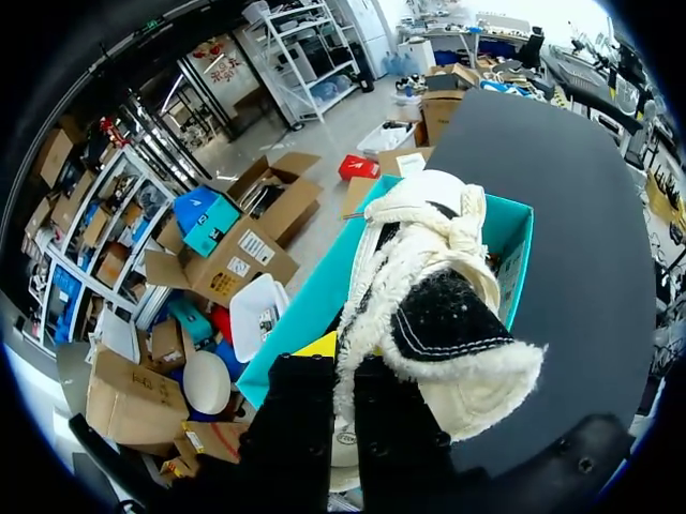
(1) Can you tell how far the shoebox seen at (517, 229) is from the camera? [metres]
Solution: 0.229 metres
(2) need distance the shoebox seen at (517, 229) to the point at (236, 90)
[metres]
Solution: 3.281 metres
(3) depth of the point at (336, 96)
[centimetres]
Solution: 280.4 centimetres
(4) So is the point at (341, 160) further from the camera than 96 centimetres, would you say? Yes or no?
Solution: yes
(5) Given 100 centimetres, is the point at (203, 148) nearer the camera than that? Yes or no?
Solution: no
